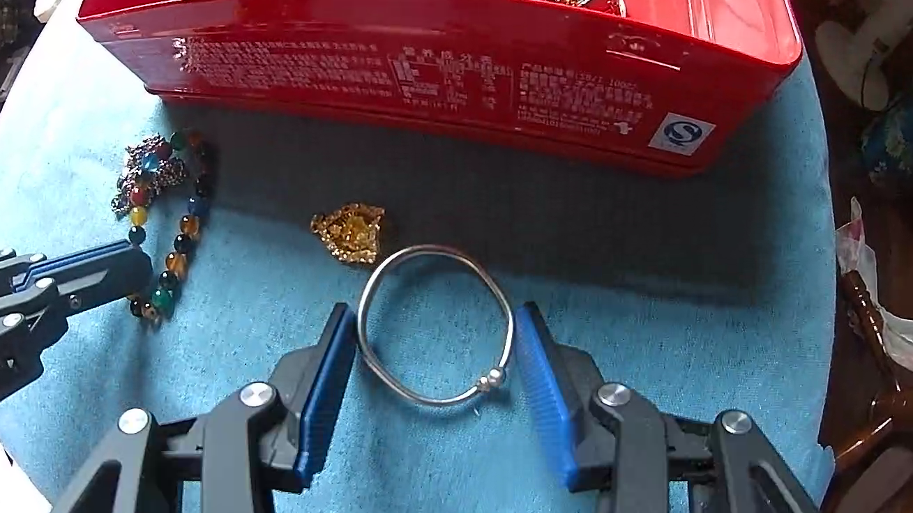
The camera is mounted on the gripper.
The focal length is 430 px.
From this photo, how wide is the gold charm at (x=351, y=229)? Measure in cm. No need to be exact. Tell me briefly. The real-world width of the gold charm at (x=351, y=229) is close to 2 cm.
